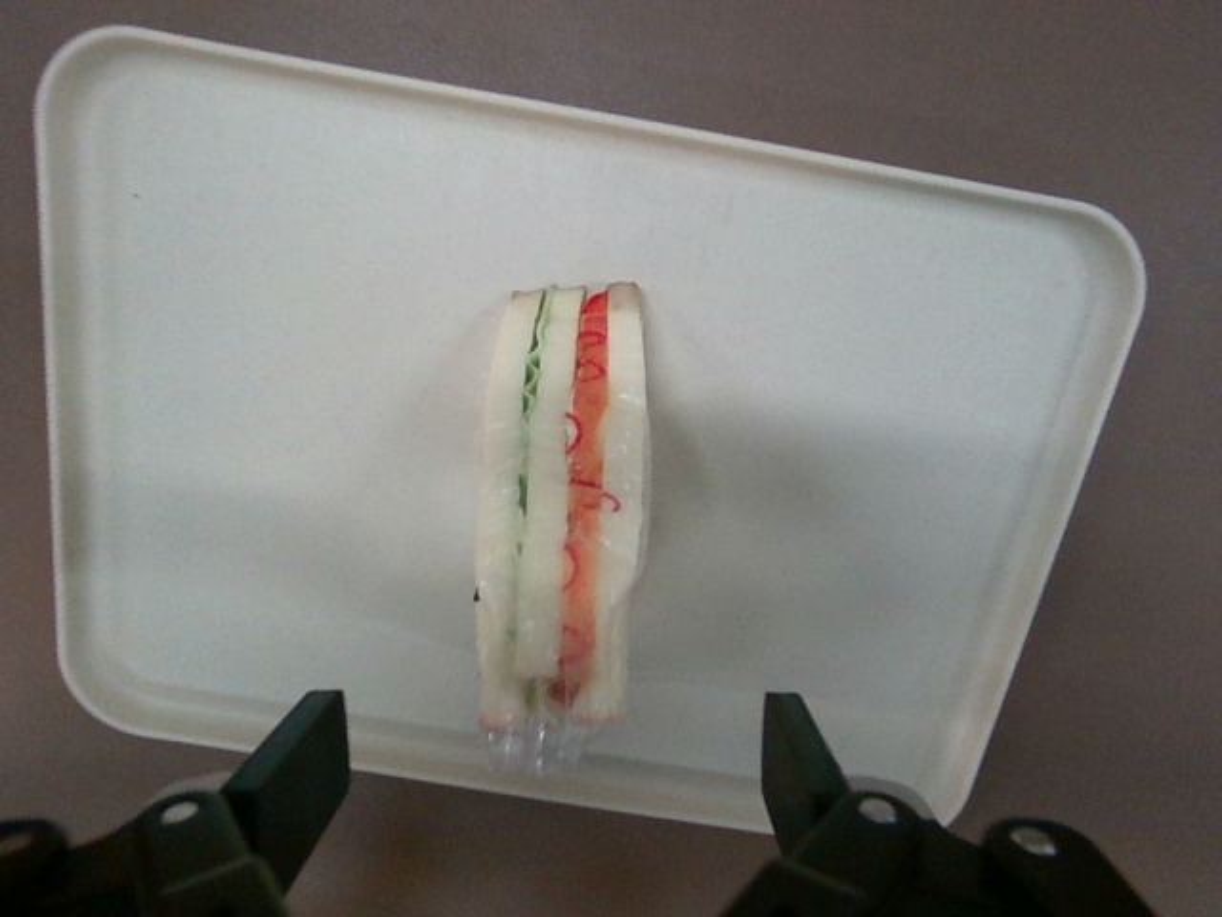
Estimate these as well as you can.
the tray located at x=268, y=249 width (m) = 0.27
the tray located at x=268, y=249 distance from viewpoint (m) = 0.26
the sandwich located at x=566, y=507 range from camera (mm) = 208
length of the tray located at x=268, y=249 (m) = 0.39
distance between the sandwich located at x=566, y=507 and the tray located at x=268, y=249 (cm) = 15
